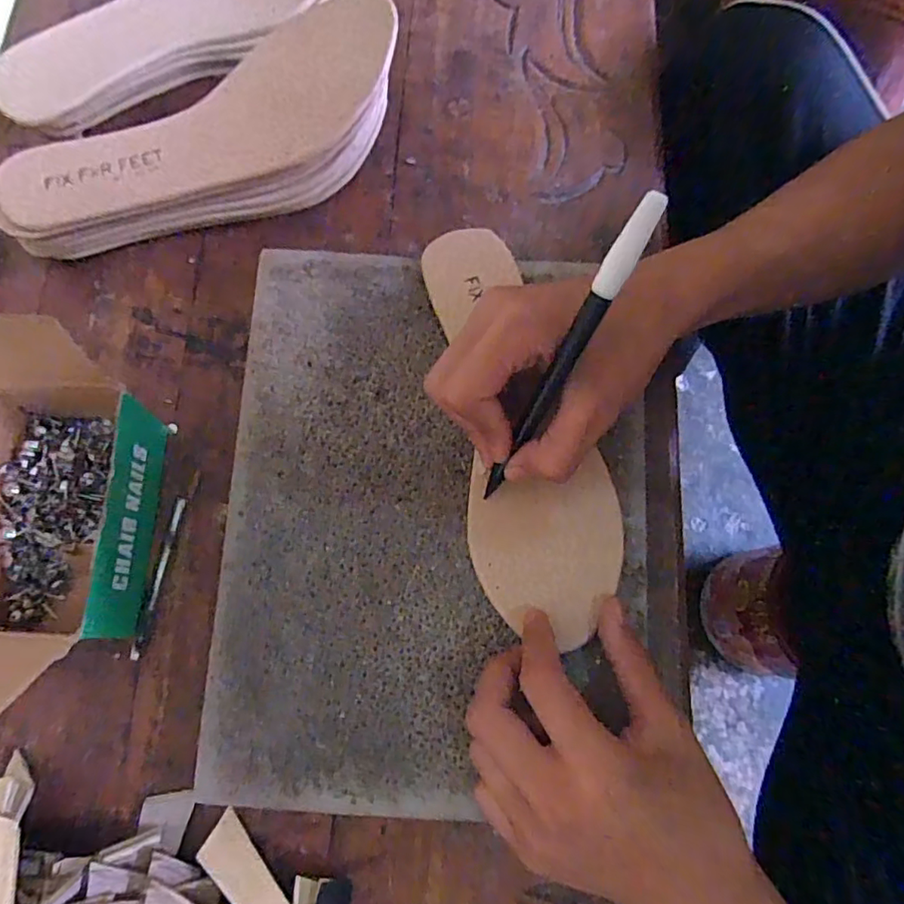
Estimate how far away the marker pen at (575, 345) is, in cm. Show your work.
Edges: (659, 192), (487, 499)
True span across the view: about 15.2 cm
Span in the image = sqrt((659 - 487)^2 + (499 - 192)^2) = 352 px
Focal length: about 560 px
Distance from the camera = focal length * true span / span in the image = 560 * 15.2 / 352 = 24.2 cm
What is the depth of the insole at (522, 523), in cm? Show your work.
Edges: (490, 230), (562, 654)
True span across the view: about 22.9 cm
Span in the image = sqrt((562 - 490)^2 + (654 - 230)^2) = 430 px
Distance from the camera = focal length * true span / span in the image = 560 * 22.9 / 430 = 29.8 cm
